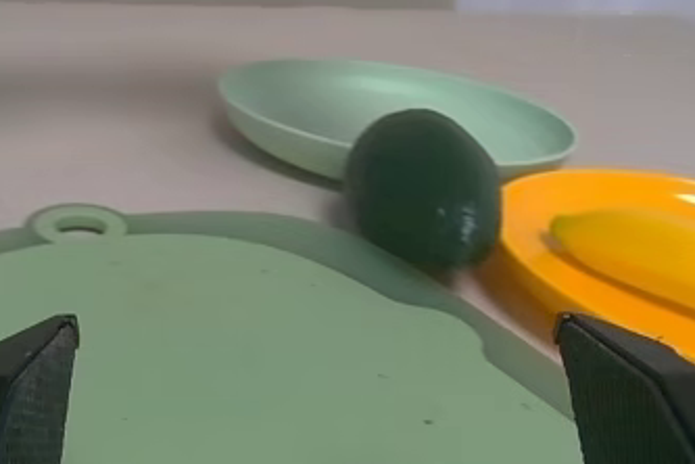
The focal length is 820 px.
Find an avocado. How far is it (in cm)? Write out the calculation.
Pixel: (420, 180)
Edges: (351, 151), (499, 225)
Span in pixels = sqrt((499 - 351)^2 + (225 - 151)^2) = 165 px
Actual span: about 6.4 cm
Distance from the camera = focal length * actual span / span in pixels = 820 * 6.4 / 165 = 31.8 cm
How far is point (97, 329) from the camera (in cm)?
23.7
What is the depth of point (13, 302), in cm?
24.4
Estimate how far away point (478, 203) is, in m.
0.29
